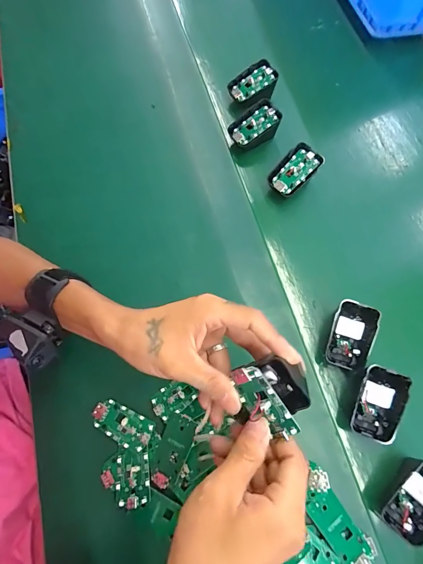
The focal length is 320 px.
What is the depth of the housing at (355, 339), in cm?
34.1
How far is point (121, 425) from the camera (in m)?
0.31
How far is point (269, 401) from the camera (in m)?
0.23
